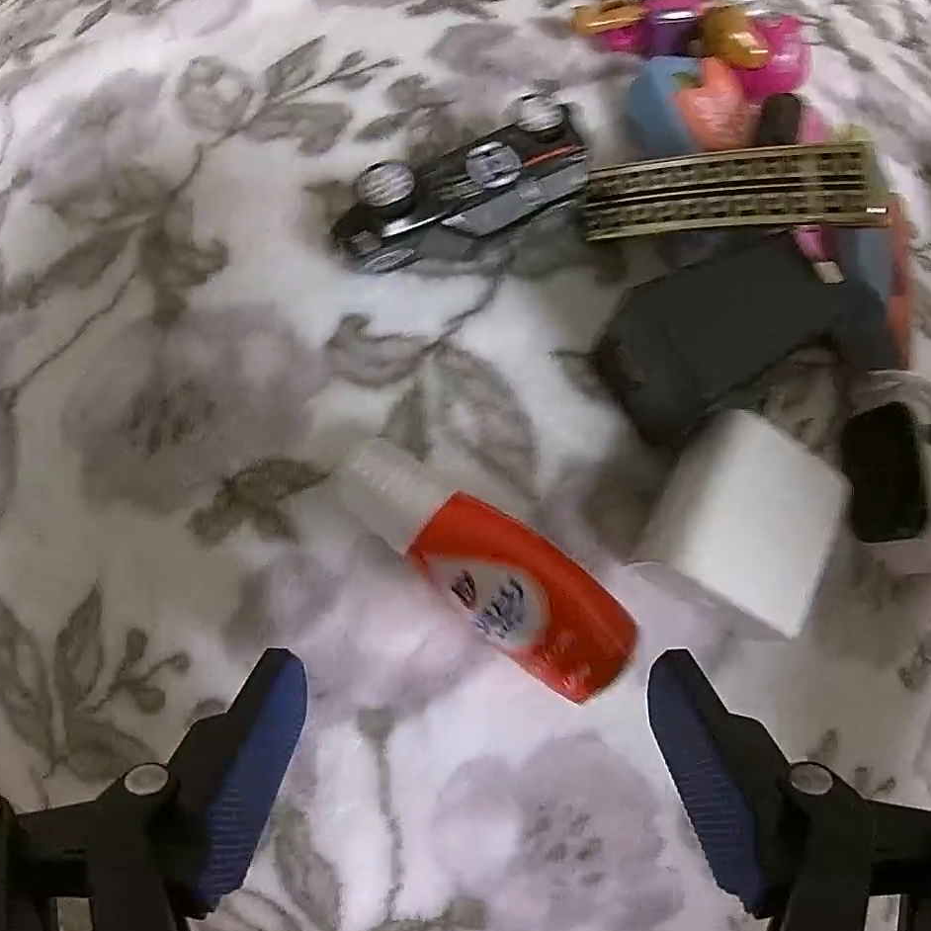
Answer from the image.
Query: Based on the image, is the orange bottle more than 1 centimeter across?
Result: Yes
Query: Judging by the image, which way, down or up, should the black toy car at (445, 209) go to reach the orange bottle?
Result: Down
